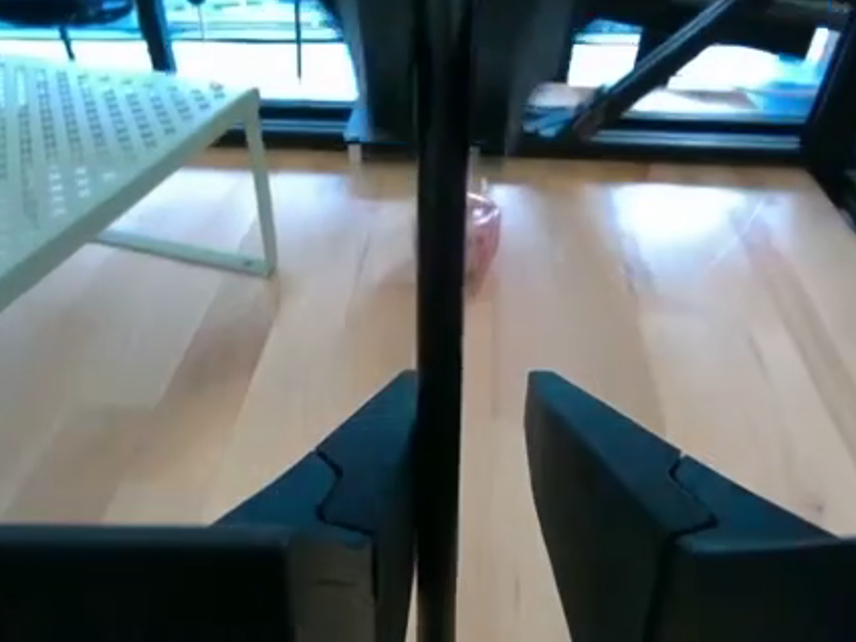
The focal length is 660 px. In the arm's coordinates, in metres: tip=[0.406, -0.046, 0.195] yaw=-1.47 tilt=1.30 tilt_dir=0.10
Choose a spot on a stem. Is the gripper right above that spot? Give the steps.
Stem: pixel (439, 219)
Spot straight below the gripper: (474, 399)
Gap right in the picture ≈ -0.007 m
Gap up in the picture ≈ -0.009 m (measured parallel to the ground, though from here the point appears above the landing spot)
Picture right, in the arm's axes = (cos(yaw), sin(yaw)) = (cos(-1.47), sin(-1.47)) = (0.101, -0.995)
Picture up, in the arm's axes = (-sin(yaw), cos(yaw)) = (0.995, 0.101)
Move = gap right × picture right + gap up × picture up = -0.007 × (0.101, -0.995) + (-0.009) × (0.995, 0.101) = (-0.010, 0.006) m
New position = tip + move = (0.406, -0.046) + (-0.010, 0.006) = (0.396, -0.040) m
Length of the move = √((-0.010)² + 0.006²) = 0.012 m
Lined up (within 0.02 m)? 0.012 < 0.02, so yes
